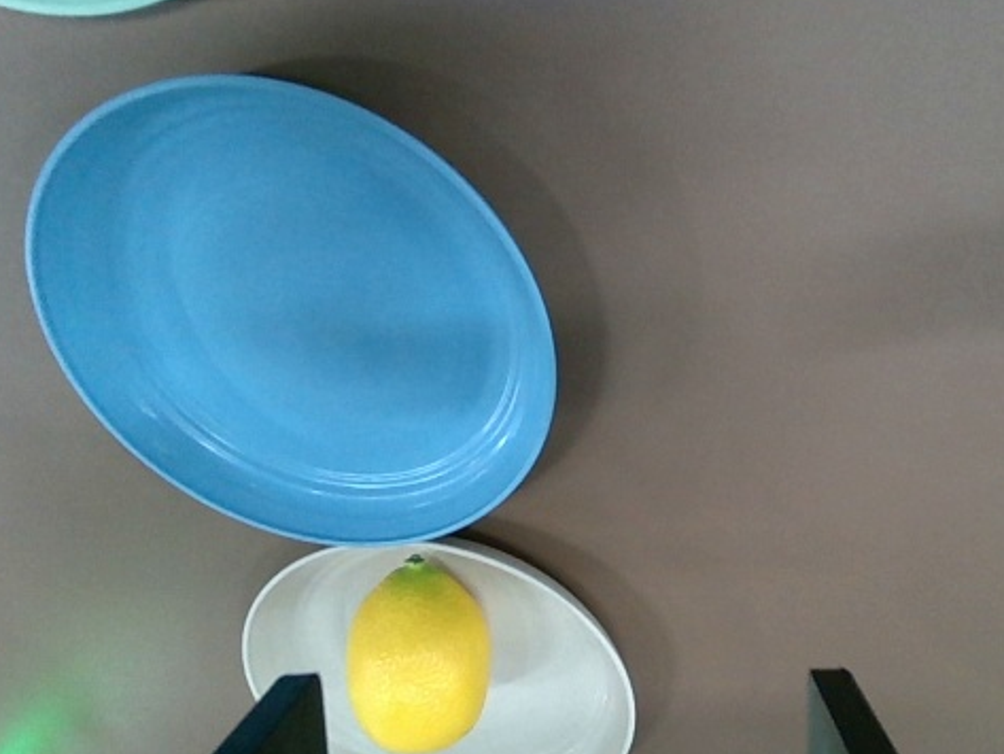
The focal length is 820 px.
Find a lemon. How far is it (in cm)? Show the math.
Location: (417, 661)
Endpoints: (418, 557), (418, 752)
Size in the image = 752 - 557 = 195 px
Physical size ≈ 8.6 cm
Depth = focal length * physical size / size in the image = 820 * 8.6 / 195 = 36.2 cm
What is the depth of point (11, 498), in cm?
40.5
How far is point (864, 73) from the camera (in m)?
0.248
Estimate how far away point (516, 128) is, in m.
0.271
